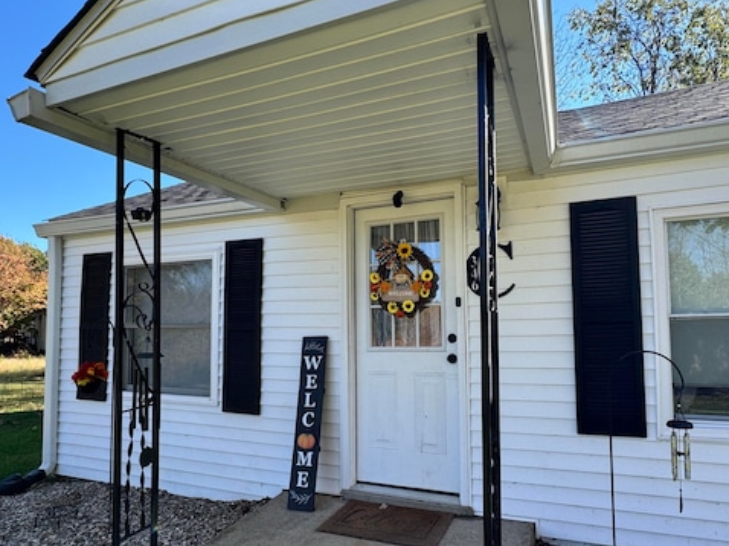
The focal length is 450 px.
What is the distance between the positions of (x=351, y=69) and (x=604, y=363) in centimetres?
218

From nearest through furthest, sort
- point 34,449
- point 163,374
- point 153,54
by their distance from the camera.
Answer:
point 153,54 < point 163,374 < point 34,449

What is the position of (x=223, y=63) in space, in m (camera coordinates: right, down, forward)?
(-0.52, -0.78, 1.80)

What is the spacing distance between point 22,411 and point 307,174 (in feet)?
26.2

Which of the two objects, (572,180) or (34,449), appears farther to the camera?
(34,449)

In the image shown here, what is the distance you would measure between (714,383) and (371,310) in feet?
7.39

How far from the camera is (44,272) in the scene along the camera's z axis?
1930cm

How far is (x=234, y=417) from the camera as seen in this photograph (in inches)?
153

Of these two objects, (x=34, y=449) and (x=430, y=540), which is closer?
(x=430, y=540)

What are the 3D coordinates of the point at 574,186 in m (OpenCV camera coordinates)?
(1.36, -0.55, 2.89)

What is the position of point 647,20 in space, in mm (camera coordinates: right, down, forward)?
(6723, -5945, 10820)

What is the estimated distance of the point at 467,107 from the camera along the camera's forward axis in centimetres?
212

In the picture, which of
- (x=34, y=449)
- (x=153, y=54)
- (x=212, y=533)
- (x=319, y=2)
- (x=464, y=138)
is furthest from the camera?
(x=34, y=449)

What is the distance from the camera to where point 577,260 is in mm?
2797

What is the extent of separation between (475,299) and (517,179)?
2.80ft

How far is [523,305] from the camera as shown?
293cm

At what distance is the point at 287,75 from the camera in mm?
1873

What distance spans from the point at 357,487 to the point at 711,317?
258 centimetres

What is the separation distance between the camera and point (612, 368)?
2.63 m

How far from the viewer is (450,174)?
3.12 meters

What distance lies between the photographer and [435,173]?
307 centimetres

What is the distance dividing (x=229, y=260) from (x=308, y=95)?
2.33m
